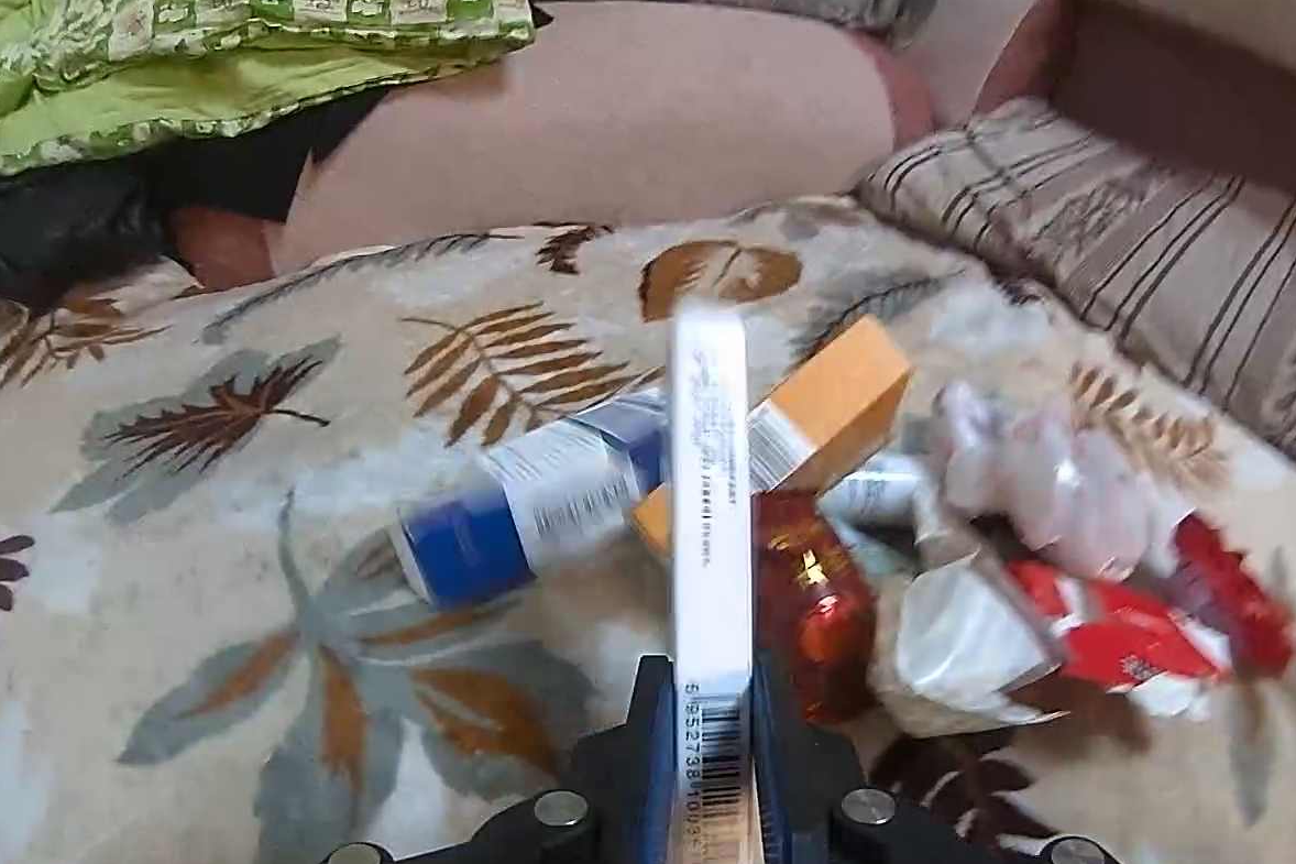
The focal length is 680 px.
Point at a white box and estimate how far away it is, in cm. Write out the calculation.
Position in the image: (709, 371)
Edge pixels: (673, 605), (752, 605)
Apparent size = 752 - 673 = 79 px
Actual size ~ 1.4 cm
Depth = focal length * actual size / apparent size = 680 * 1.4 / 79 = 12.1 cm
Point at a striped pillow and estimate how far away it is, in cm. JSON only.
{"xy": [1241, 296], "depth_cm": 42.9}
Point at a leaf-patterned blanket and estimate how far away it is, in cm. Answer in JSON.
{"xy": [146, 664], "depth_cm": 16.1}
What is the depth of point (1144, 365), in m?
0.45
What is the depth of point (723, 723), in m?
0.11
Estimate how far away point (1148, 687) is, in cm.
16.5
